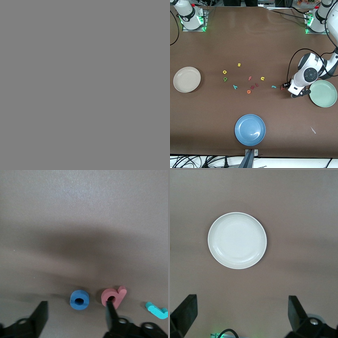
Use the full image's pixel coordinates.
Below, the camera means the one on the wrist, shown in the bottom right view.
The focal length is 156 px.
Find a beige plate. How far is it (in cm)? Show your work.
Location: (237, 240)
Edge pixels: (208, 231), (265, 250)
Size in pixels = sqrt((265 - 208)**2 + (250 - 231)**2) = 60 px
Real size ~ 20.1 cm
Distance = focal length * real size / size in pixels = 156 * 20.1 / 60 = 52.3 cm
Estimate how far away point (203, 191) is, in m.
0.505
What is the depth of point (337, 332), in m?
0.097
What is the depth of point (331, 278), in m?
0.567
